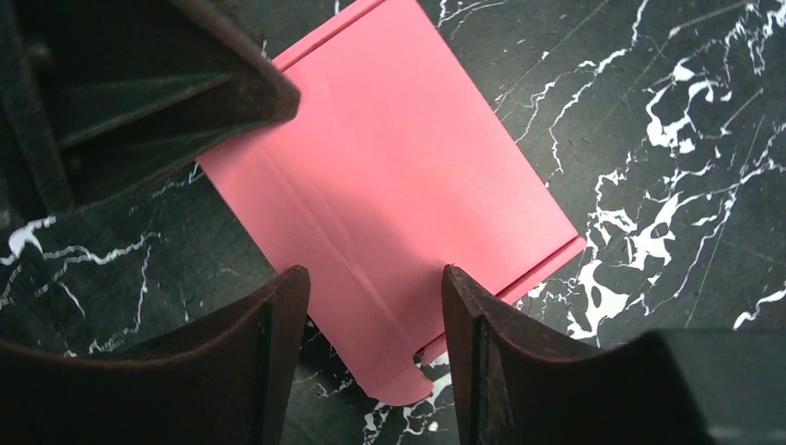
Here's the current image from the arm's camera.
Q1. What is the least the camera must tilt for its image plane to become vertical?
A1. 87°

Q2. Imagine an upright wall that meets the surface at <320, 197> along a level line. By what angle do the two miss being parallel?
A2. 88°

